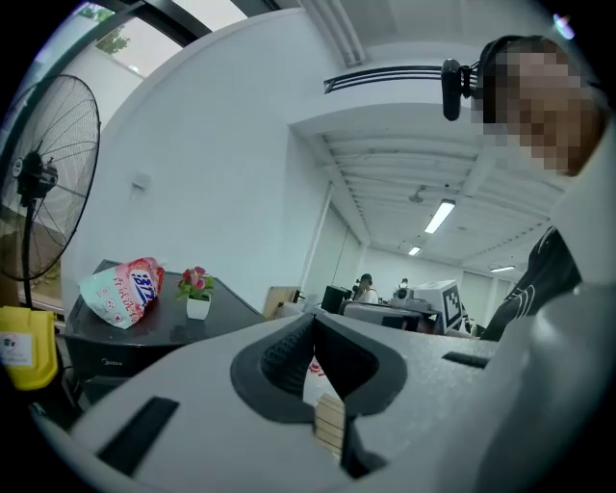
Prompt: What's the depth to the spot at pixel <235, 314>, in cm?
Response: 46 cm

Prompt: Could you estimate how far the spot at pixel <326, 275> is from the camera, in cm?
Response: 319 cm

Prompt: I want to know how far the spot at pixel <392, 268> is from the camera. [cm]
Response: 420 cm

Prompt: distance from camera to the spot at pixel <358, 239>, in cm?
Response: 443 cm

